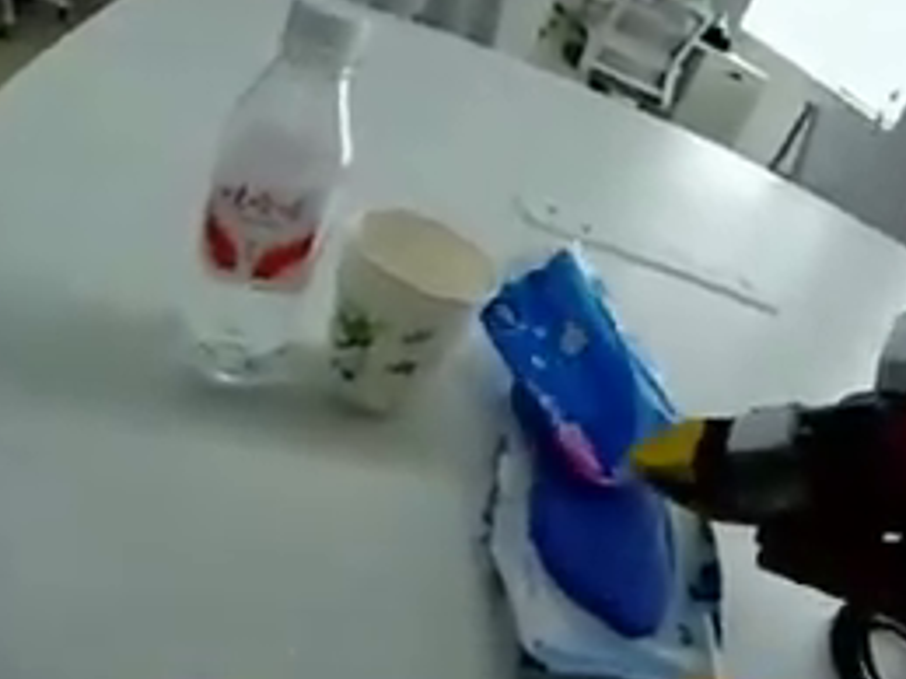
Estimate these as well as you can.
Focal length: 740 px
1. To get to the paper cup at (390,313), must the blue tissue pack at (582,390) move right or left in the picture?
left
2. Is the paper cup at (390,313) slimmer than 30 mm? (Y/N)
N.
